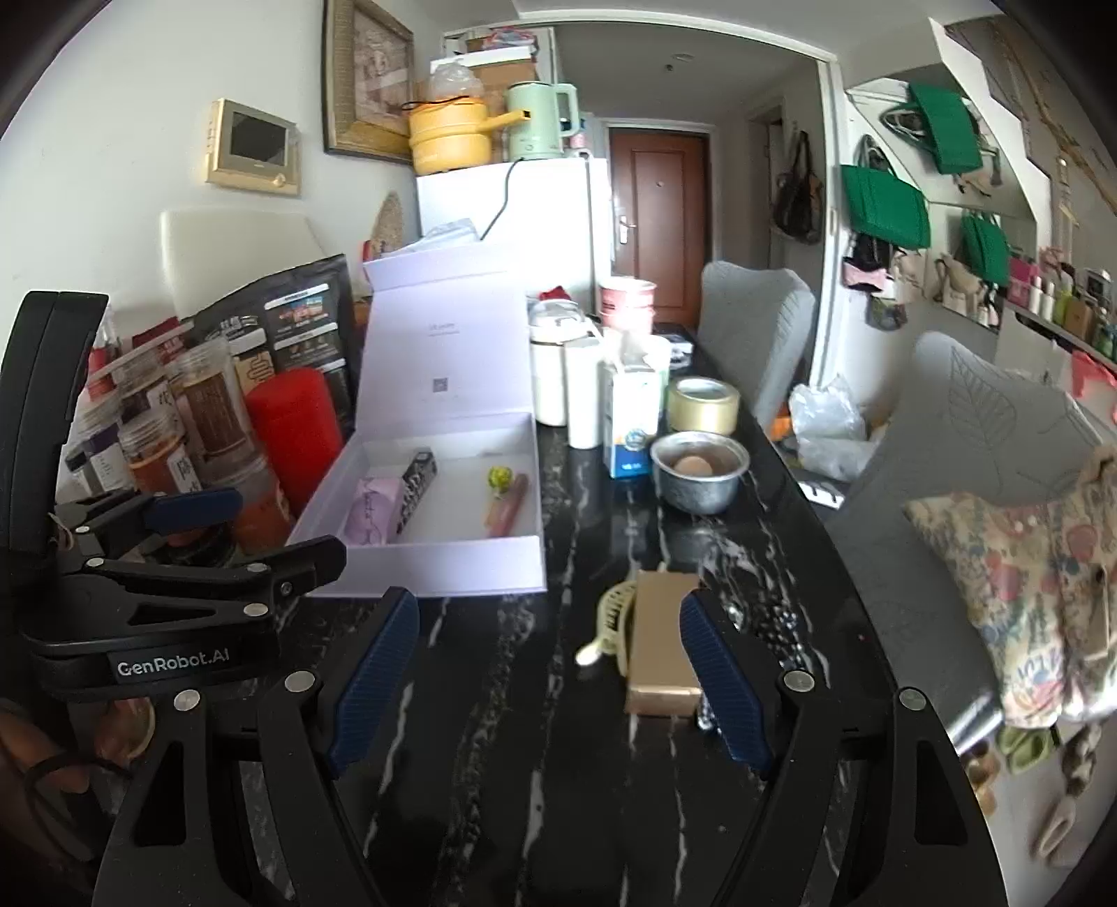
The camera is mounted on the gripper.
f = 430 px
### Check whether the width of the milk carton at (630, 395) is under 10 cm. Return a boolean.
true

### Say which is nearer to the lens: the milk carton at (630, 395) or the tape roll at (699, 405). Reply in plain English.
Of the two, the milk carton at (630, 395) and the tape roll at (699, 405), the one nearest the camera is the milk carton.

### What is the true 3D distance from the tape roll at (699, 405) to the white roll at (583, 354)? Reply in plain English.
The straight-line distance between the tape roll at (699, 405) and the white roll at (583, 354) is 17.1 cm.

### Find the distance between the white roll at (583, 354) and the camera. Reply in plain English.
The white roll at (583, 354) sits 47.5 cm from the camera.

